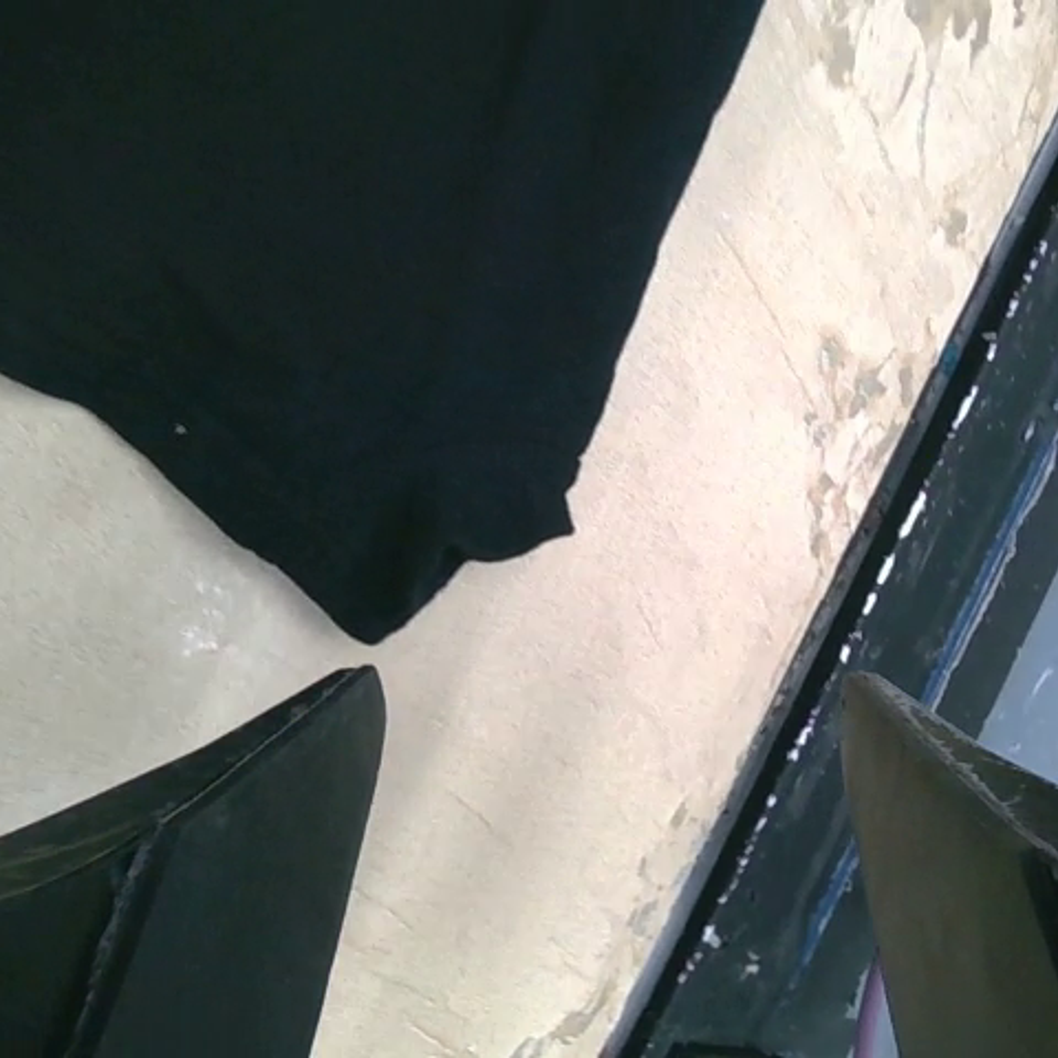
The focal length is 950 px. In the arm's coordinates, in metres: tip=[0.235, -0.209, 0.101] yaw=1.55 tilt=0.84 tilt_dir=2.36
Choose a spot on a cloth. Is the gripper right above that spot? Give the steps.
Cloth: at (276, 221)
Where the gripper would land: (380, 556)
Offset right in the image ≈ -0.017 m
Offset up in the image ≈ 0.072 m
Image right, in the arm's axes = (cos(yaw), sin(yaw)) = (cos(1.55), sin(1.55)) = (0.021, 1.000)
Image up, in the arm's axes = (-sin(yaw), cos(yaw)) = (-1.000, 0.021)
Move = offset right * image right + offset up * image up = -0.017 * (0.021, 1.000) + 0.072 * (-1.000, 0.021) = (-0.072, -0.015) m
New position = tip + move = (0.235, -0.209) + (-0.072, -0.015) = (0.163, -0.224) m
Length of the move = sqrt((-0.072)^2 + (-0.015)^2) = 0.074 m
Lined up (within 0.02 m)? 0.074 >= 0.02, so no
